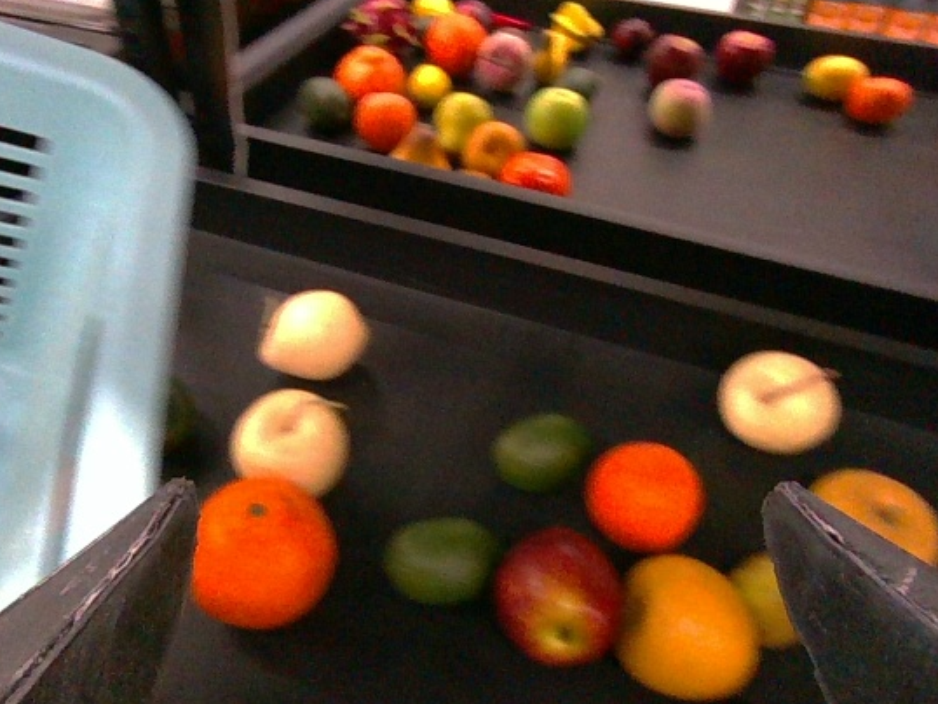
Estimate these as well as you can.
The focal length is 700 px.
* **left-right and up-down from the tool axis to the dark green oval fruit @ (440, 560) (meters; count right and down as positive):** (+0.005, +0.281)
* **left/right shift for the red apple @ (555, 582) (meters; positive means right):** +0.075
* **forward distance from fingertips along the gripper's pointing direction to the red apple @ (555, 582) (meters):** 0.222
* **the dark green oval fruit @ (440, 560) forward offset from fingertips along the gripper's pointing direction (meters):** 0.253
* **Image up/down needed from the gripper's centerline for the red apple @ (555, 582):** down
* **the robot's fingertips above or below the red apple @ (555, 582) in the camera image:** above
